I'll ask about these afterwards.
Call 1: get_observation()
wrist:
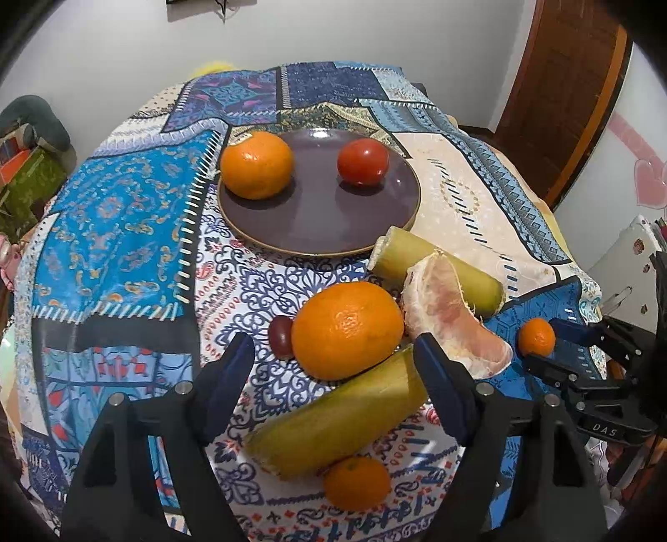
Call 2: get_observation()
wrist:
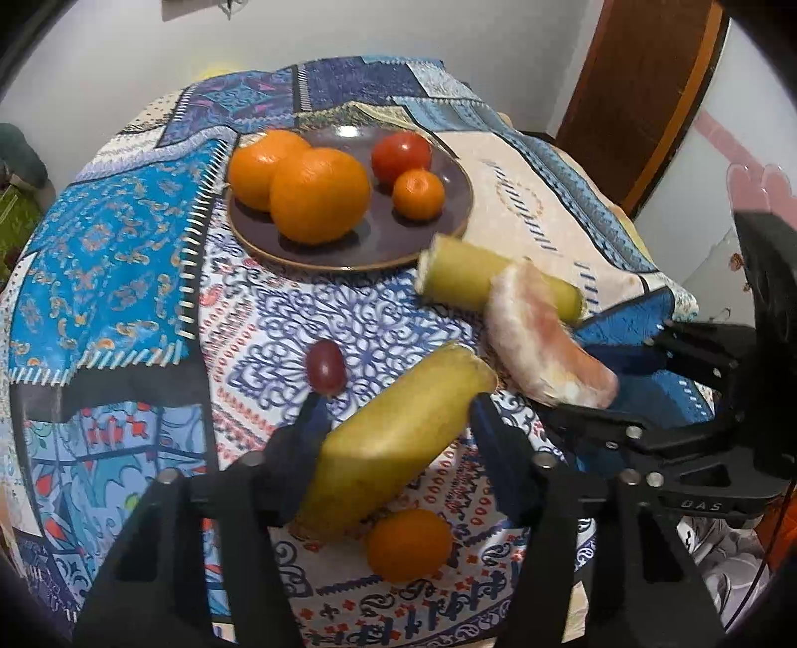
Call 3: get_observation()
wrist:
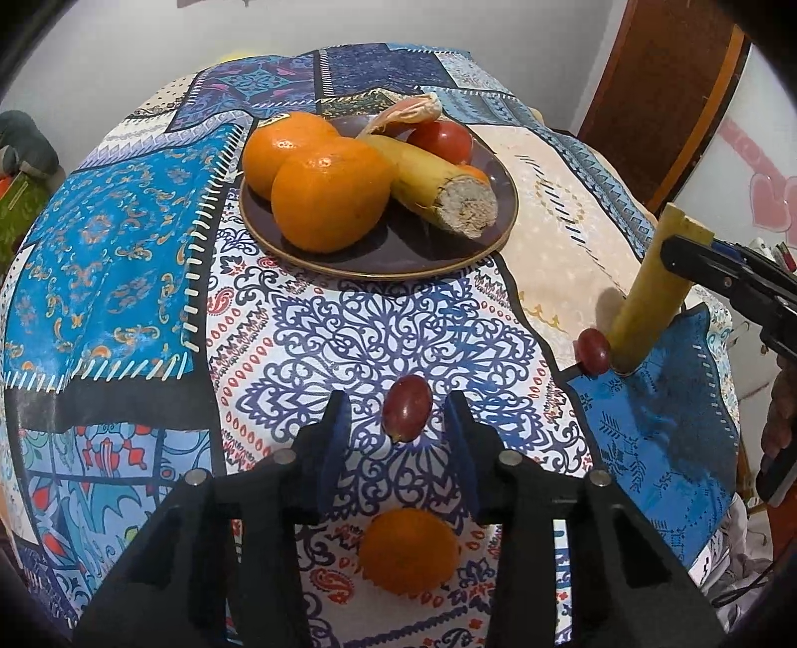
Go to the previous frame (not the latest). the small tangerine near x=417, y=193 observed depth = 19.6 cm.
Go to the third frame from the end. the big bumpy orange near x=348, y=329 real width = 6.2 cm.
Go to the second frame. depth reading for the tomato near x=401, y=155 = 20.5 cm.
